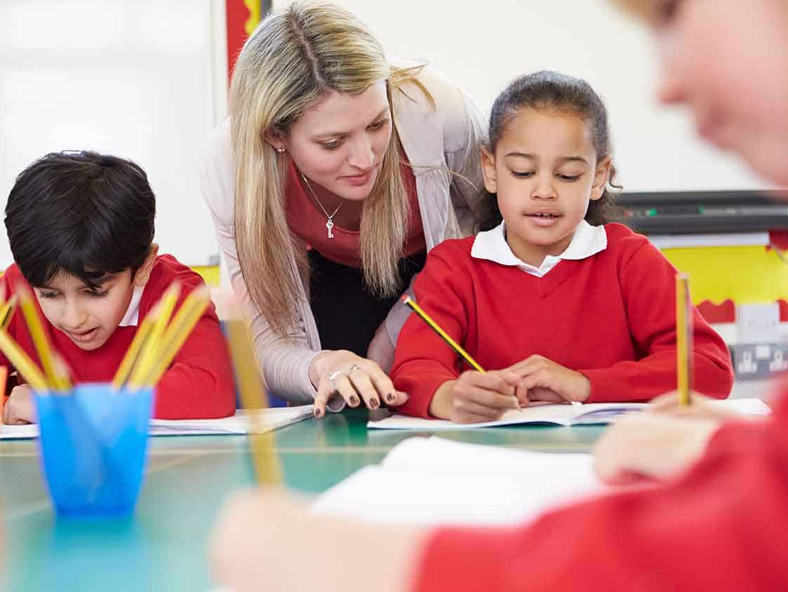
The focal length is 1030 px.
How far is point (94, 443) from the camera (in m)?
0.72
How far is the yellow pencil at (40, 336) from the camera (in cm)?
64.9
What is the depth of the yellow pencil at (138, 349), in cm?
74.2
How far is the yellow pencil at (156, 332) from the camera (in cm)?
72.6
